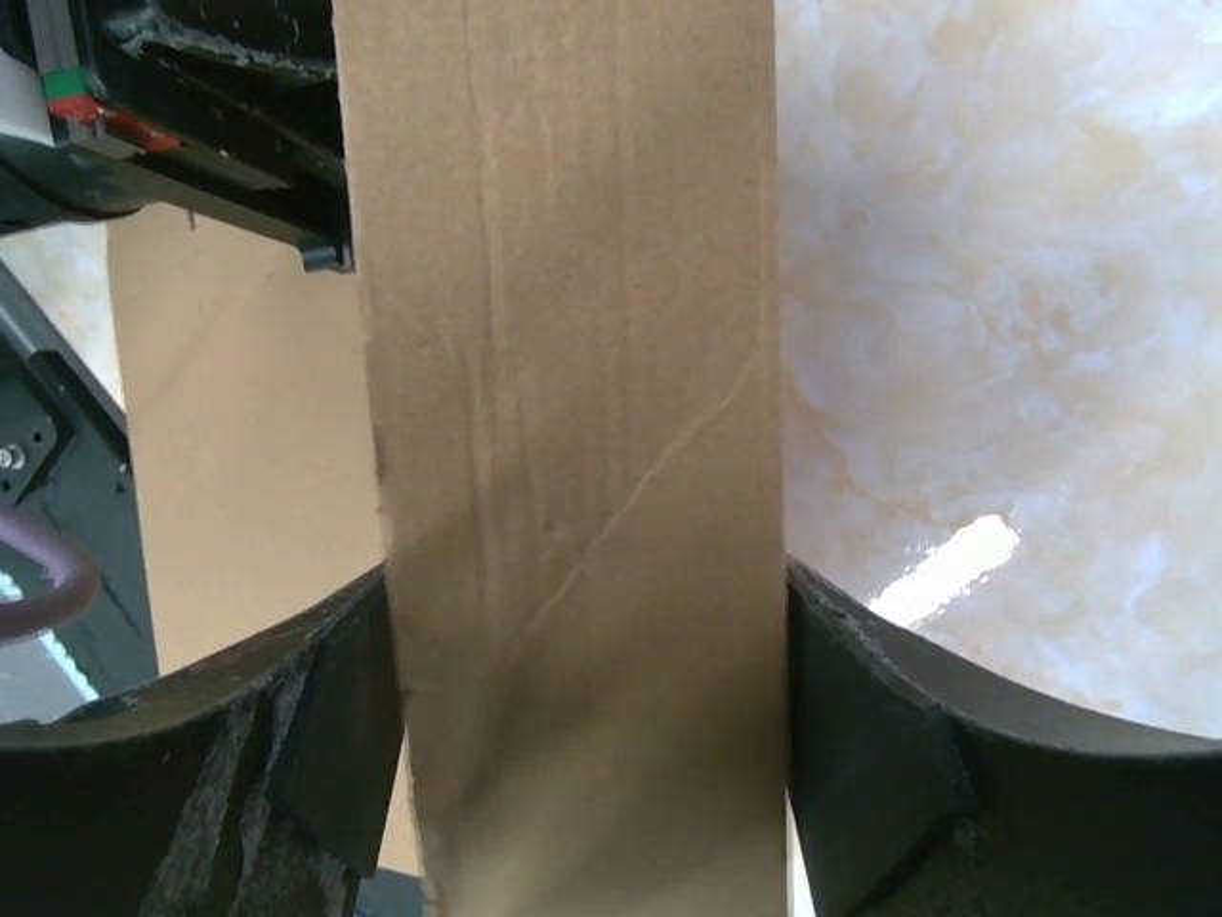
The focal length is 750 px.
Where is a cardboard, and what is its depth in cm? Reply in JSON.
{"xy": [562, 161], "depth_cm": 10.5}
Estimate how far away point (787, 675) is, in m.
0.119
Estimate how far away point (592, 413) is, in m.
0.109
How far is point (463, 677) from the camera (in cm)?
11.5
